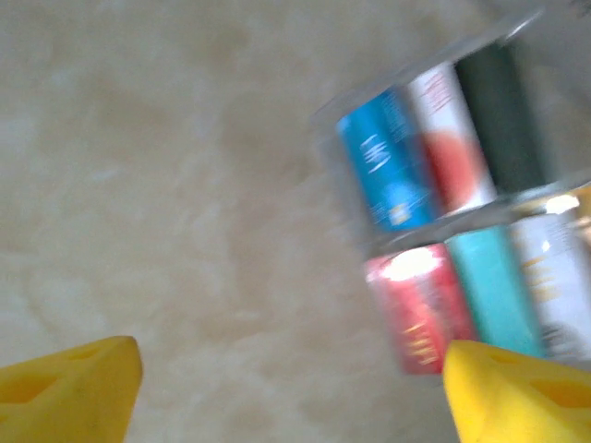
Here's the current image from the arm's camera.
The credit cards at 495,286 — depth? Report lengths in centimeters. About 21.1 cm from the camera.
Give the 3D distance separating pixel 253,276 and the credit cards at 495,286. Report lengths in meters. About 0.145 m.
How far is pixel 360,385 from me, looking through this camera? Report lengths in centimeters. I'd say 24.7 cm.
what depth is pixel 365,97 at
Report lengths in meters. Depth: 0.273 m.
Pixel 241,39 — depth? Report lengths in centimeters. It's about 24.5 cm away.
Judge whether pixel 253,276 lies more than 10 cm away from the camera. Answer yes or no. Yes
